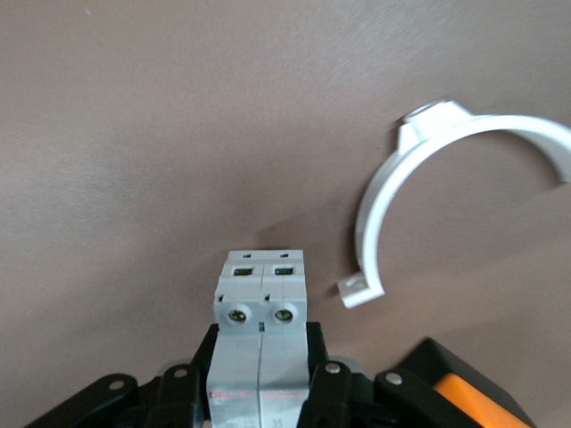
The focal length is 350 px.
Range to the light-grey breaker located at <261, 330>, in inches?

5 in.

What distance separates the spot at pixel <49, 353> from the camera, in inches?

8 in.

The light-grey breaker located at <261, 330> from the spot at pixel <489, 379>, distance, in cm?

17 cm.

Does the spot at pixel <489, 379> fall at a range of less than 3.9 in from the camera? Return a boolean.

False

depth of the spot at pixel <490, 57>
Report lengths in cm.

16 cm.

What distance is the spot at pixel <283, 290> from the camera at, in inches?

5 in.

